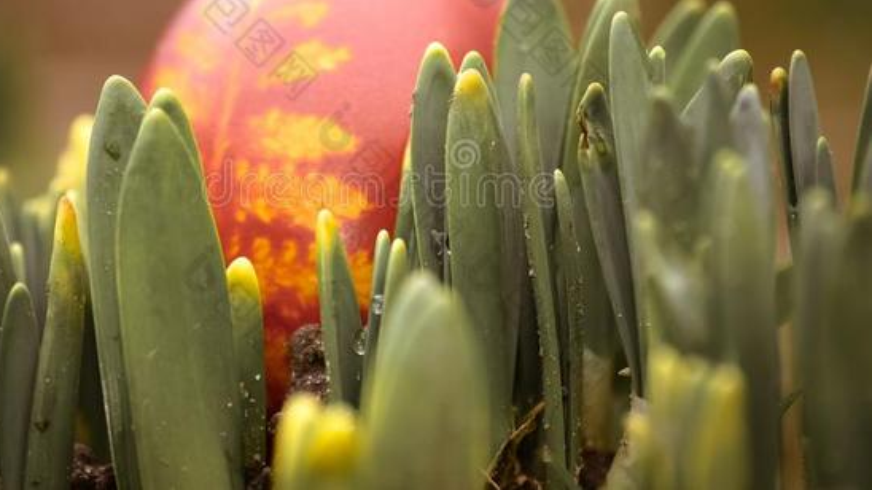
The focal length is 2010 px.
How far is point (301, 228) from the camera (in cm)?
24.0
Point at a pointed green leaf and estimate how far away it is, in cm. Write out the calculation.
Location: (104, 255)
Edge pixels: (107, 80), (120, 484)
Size in pixels = √((120 − 107)² + (484 − 80)²) = 404 px
Real size ≈ 4.2 cm
Depth = focal length × real size / size in pixels = 2010 × 4.2 / 404 = 20.9 cm
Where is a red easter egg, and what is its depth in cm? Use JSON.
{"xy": [317, 85], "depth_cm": 24.6}
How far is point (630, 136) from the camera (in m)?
0.205
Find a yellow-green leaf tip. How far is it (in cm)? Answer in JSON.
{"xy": [333, 441], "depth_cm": 17.1}
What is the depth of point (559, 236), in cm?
21.5
